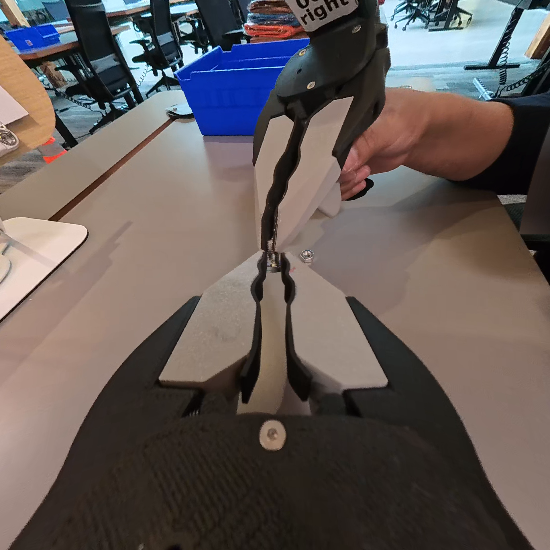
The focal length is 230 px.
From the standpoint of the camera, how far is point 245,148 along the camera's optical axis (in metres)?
0.425

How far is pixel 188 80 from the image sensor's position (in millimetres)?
392

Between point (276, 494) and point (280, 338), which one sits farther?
point (280, 338)

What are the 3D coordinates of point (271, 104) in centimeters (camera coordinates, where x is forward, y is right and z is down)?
(17.8, -0.3, -13.1)

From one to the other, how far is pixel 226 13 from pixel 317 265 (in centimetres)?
246.9

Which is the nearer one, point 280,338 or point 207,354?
point 207,354

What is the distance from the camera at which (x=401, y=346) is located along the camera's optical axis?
74 mm

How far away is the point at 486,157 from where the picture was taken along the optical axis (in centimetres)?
24.7

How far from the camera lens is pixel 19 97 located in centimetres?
21.6

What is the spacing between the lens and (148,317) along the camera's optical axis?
222mm

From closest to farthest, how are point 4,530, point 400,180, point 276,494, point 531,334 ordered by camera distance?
point 276,494, point 4,530, point 531,334, point 400,180

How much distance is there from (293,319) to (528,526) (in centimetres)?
17.7

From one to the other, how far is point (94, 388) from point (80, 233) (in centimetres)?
22.2

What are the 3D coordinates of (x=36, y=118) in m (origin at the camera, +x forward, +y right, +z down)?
(0.227, -0.235, -0.154)

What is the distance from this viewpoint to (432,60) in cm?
314.8

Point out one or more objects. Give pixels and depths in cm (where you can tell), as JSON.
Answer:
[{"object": "blue bin", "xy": [234, 89], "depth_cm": 38.8}, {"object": "grey table", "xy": [167, 208], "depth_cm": 33.0}, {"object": "threaded bolt", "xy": [269, 245]}, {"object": "nut", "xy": [273, 265], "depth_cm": 14.7}]

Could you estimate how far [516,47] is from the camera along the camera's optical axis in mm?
2915

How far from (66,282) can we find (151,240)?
10.0cm
